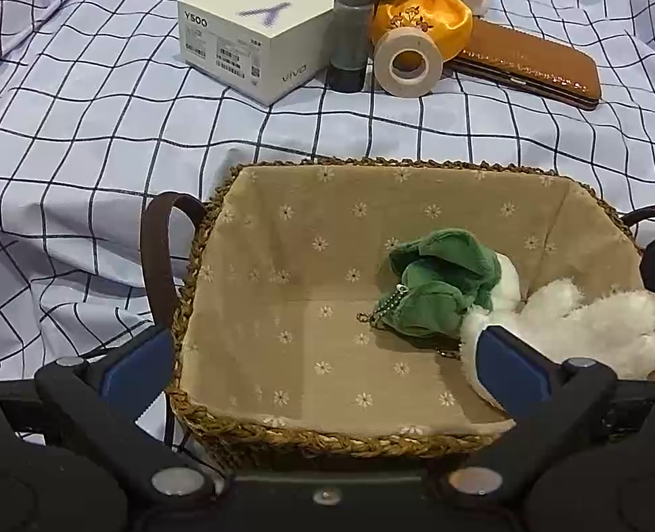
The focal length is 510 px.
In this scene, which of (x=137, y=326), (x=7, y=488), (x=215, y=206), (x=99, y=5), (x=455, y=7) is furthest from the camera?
(x=99, y=5)

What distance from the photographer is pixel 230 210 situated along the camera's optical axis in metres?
0.27

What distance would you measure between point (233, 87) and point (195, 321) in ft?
0.68

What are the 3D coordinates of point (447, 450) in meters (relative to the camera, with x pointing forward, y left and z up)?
(0.161, -0.041, -0.064)

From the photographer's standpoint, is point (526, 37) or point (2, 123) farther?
point (526, 37)

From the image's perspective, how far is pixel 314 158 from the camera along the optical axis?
313 mm

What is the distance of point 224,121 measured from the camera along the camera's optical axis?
1.055 feet

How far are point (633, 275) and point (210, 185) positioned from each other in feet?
0.85

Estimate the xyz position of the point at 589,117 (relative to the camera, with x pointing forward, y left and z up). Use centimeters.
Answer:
(36.1, -21.6, 11.8)

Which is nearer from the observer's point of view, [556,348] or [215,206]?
[556,348]

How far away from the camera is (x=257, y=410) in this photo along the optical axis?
249mm

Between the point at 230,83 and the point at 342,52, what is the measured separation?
84 mm

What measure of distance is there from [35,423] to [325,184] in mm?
245

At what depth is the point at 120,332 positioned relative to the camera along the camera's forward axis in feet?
1.02

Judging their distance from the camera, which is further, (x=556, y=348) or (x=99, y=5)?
(x=99, y=5)

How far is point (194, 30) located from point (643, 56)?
0.43 metres

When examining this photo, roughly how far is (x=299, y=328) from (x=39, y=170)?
0.21 meters

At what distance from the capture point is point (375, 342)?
316 mm

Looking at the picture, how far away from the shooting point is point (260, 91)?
32.9 cm

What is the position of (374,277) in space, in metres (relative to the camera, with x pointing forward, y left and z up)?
(0.337, -0.031, -0.008)

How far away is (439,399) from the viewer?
0.29 meters

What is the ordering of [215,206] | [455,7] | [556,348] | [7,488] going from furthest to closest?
[455,7]
[215,206]
[556,348]
[7,488]

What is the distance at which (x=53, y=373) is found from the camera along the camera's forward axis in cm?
8.9
